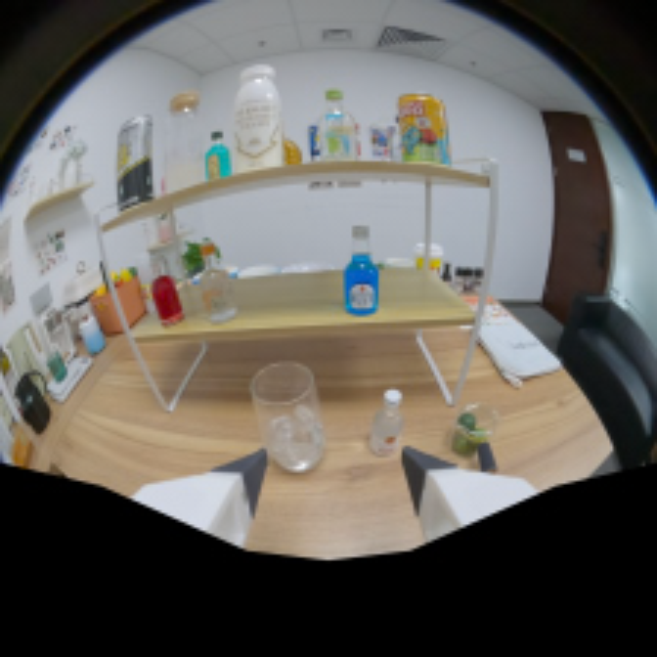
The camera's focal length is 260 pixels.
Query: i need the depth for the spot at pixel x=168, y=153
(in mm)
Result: 189
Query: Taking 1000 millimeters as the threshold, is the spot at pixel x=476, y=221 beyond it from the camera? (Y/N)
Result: Y
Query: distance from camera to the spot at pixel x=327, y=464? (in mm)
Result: 294
